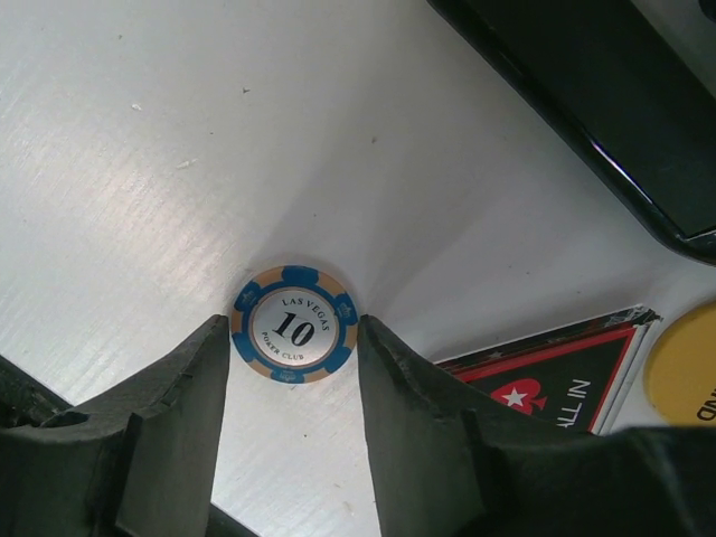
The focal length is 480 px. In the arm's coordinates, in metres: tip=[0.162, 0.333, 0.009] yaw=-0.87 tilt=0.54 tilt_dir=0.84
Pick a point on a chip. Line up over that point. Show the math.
Chip: pixel (295, 318)
Where the gripper would land: (293, 323)
Offset right in the image ≈ 0.001 m
Offset up in the image ≈ 0.002 m
Image right, in the arm's axes = (cos(yaw), sin(yaw)) = (cos(-0.87), sin(-0.87)) = (0.645, -0.764)
Image up, in the arm's axes = (-sin(yaw), cos(yaw)) = (0.764, 0.645)
Move = offset right × image right + offset up × image up = 0.001 × (0.645, -0.764) + 0.002 × (0.764, 0.645) = (0.002, 0.001) m
New position = tip + move = (0.162, 0.333) + (0.002, 0.001) = (0.164, 0.334) m
Distance to move = √(0.002² + 0.001²) = 0.002 m
Lined up before moving (within 0.02 m)? 0.002 < 0.02, so yes
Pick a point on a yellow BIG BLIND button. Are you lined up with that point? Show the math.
Yellow BIG BLIND button: pixel (707, 360)
Where the gripper would land: (293, 323)
Offset right in the image ≈ 0.126 m
Offset up in the image ≈ -0.008 m
Image right, in the arm's axes = (cos(yaw), sin(yaw)) = (cos(-0.87), sin(-0.87)) = (0.645, -0.764)
Image up, in the arm's axes = (-sin(yaw), cos(yaw)) = (0.764, 0.645)
Move = offset right × image right + offset up × image up = 0.126 × (0.645, -0.764) + (-0.008) × (0.764, 0.645) = (0.075, -0.101) m
New position = tip + move = (0.162, 0.333) + (0.075, -0.101) = (0.237, 0.232) m
Distance to move = √(0.075² + (-0.101)²) = 0.126 m
Lined up (within 0.02 m)? 0.126 ≥ 0.02, so no
